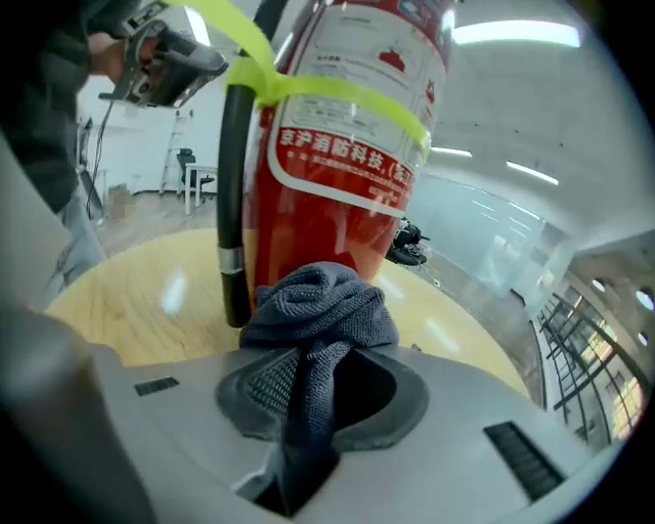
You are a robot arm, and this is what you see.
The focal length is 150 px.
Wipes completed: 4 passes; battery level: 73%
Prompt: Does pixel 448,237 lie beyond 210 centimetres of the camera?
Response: yes

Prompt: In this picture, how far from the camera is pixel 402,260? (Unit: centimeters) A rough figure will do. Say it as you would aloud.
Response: one hundred thirty-two centimetres

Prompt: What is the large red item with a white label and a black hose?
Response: A fire extinguisher.

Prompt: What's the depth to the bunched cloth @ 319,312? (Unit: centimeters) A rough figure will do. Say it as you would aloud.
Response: eight centimetres

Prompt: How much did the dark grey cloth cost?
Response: I can't tell the cloth's price from a photo.

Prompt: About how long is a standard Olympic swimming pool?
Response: An Olympic swimming pool is 50 metres long.

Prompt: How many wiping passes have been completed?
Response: 4 passes.

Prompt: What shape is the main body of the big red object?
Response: Its main body is a cylinder.

